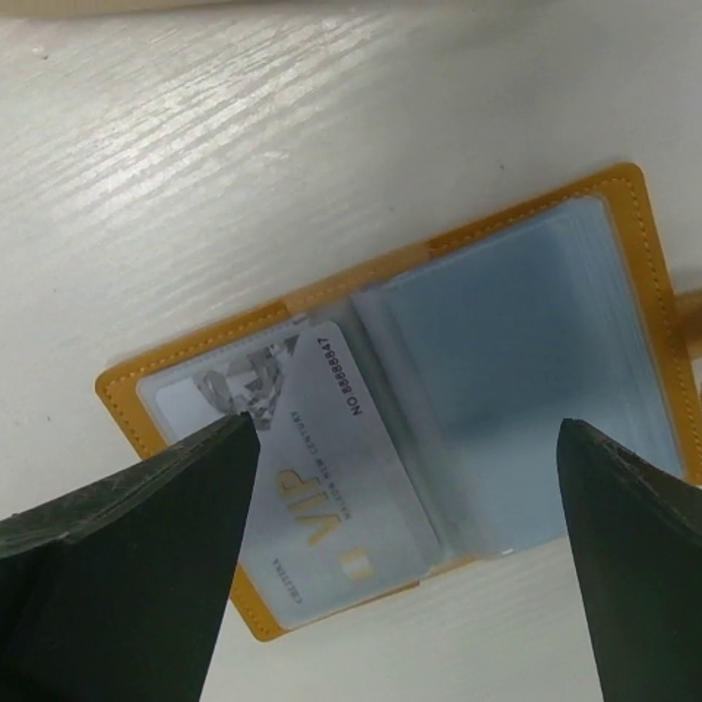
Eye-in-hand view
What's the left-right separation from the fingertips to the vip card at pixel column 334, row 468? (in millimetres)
Something like 23 millimetres to the left.
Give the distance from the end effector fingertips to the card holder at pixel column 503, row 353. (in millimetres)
The gap is 40 millimetres.
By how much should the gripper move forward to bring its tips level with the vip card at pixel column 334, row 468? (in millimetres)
10 millimetres along the approach axis.
